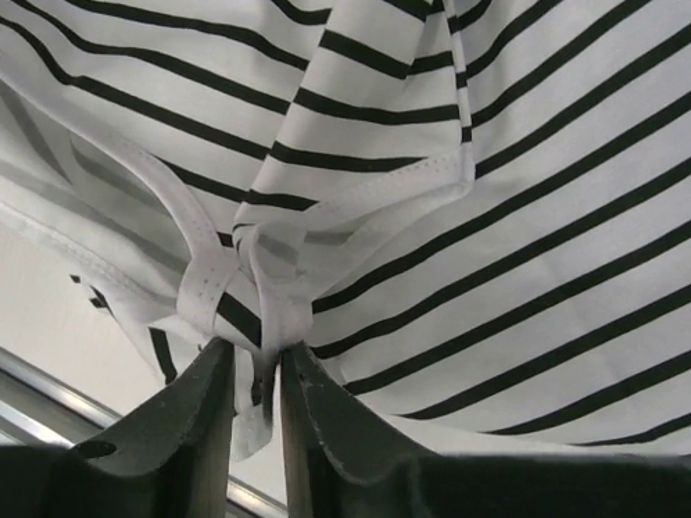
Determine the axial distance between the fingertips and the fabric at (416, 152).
7.4 cm
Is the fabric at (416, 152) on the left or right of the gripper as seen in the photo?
right
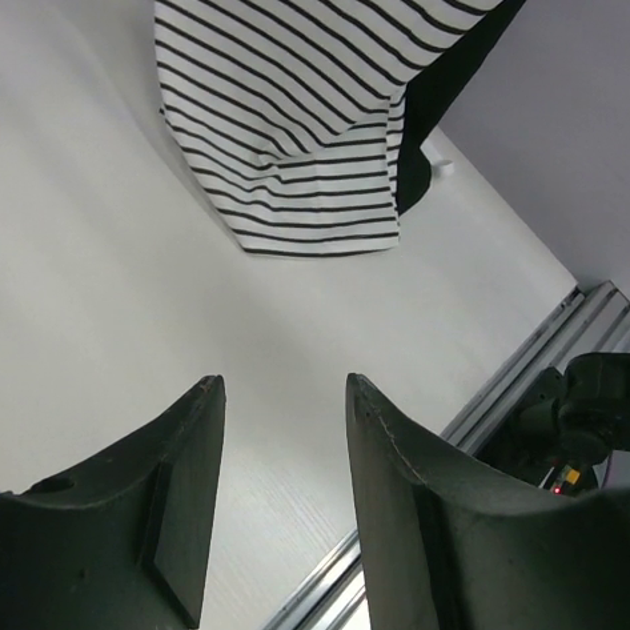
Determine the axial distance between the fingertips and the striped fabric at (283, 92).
41.9 cm
